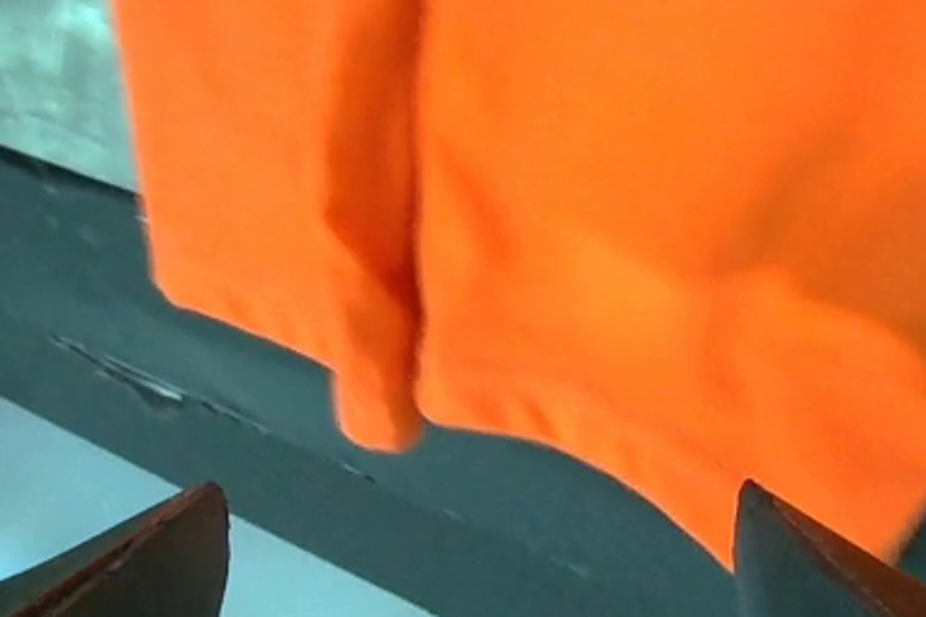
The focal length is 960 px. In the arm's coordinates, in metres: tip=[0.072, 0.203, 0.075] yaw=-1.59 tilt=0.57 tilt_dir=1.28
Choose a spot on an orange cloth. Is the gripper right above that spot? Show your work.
Orange cloth: pixel (645, 142)
Going straight down, the gripper lands at: (644, 314)
Error right in the picture ~ -0.004 m
Error up in the picture ~ 0.035 m
Picture right, in the arm's axes = (cos(yaw), sin(yaw)) = (cos(-1.59), sin(-1.59)) = (-0.019, -1.000)
Picture up, in the arm's axes = (-sin(yaw), cos(yaw)) = (1.000, -0.019)
Move = error right * picture right + error up * picture up = -0.004 * (-0.019, -1.000) + 0.035 * (1.000, -0.019) = (0.035, 0.003) m
Target = tip + move = (0.072, 0.203) + (0.035, 0.003) = (0.107, 0.206) m
Distance to move = sqrt(0.035**2 + 0.003**2) = 0.035 m
Lined up (within 0.02 m)? 0.035 >= 0.02, so no
